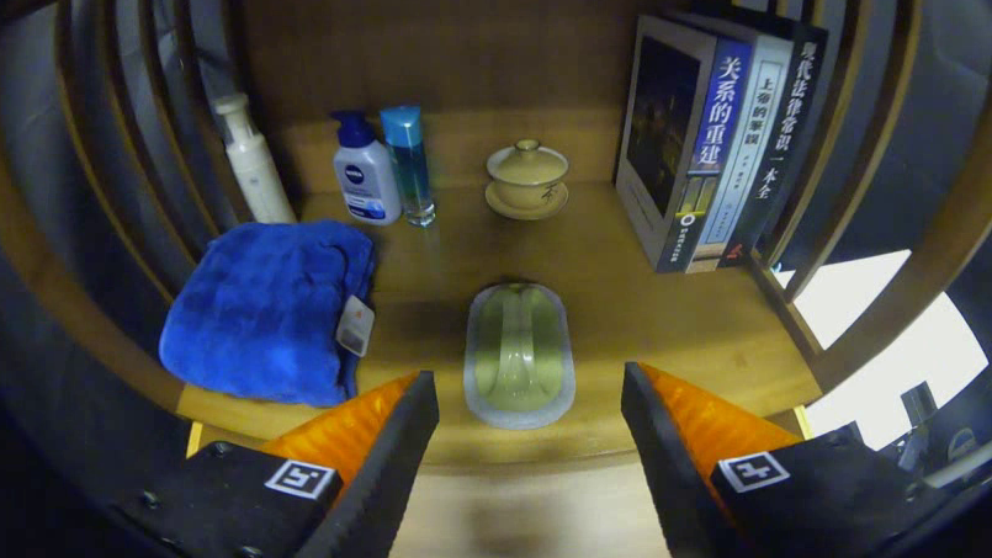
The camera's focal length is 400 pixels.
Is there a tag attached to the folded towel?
Yes, there is.

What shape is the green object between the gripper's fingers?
A rounded rectangle

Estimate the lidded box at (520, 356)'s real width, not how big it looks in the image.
3.0 inches

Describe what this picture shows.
A two-fingered gripper faces a wooden shelf holding a folded blue towel, several bottles, a lidded cup on a saucer, some upright books and a green container with a handle on top.

